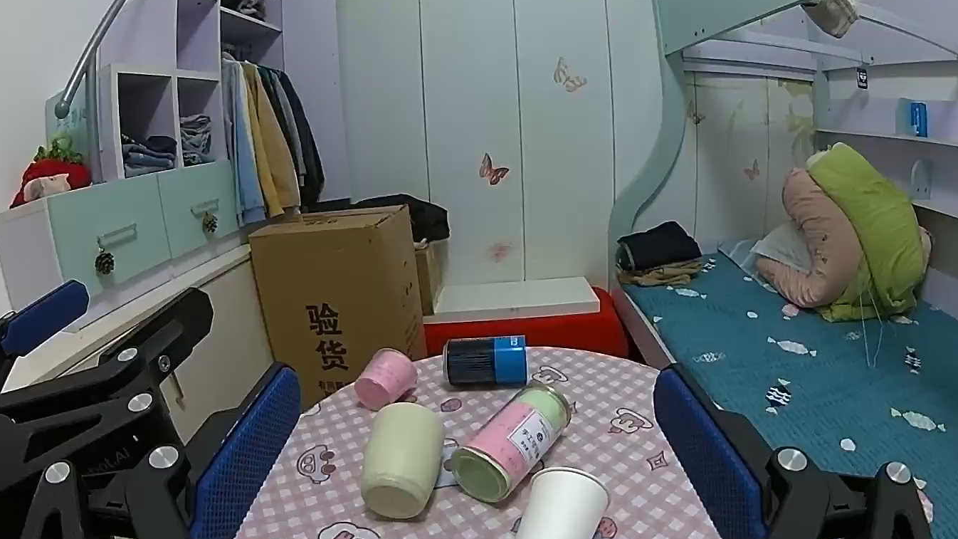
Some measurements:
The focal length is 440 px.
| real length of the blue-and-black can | 4.3 inches |
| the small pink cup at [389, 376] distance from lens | 21.5 inches |
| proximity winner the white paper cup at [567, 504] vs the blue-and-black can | The white paper cup |
